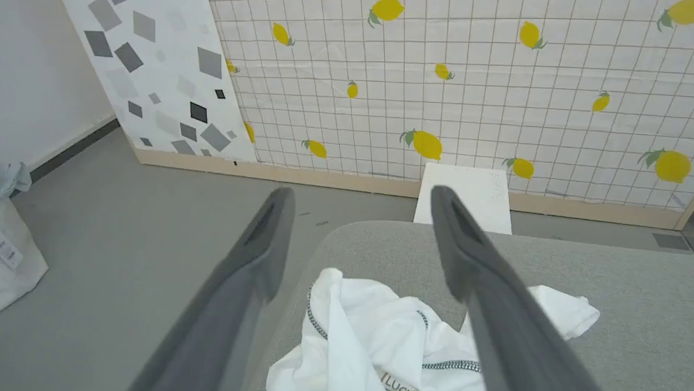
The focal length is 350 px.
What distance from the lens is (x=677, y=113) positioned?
73.3cm

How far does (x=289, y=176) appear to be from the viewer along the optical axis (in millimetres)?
1204

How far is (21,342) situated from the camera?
0.862 m

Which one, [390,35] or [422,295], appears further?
[390,35]

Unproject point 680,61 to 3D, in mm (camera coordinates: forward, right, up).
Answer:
(670, 690, 276)

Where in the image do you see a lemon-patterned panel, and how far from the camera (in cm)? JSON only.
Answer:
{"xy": [464, 73], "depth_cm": 81.3}

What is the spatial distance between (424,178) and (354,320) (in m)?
0.681

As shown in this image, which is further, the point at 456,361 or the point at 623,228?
the point at 623,228

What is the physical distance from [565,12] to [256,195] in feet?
3.256

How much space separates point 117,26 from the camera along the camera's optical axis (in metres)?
0.992

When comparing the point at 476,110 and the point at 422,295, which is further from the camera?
the point at 476,110

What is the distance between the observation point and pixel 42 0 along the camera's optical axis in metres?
1.250

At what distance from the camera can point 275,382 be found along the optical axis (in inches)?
12.42

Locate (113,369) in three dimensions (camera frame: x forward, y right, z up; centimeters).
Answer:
(79.8, -53.2, -39.6)

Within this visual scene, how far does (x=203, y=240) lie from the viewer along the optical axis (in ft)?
3.519

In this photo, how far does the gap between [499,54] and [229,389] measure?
0.866 m

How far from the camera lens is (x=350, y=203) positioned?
1.128m

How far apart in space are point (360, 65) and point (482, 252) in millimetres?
865
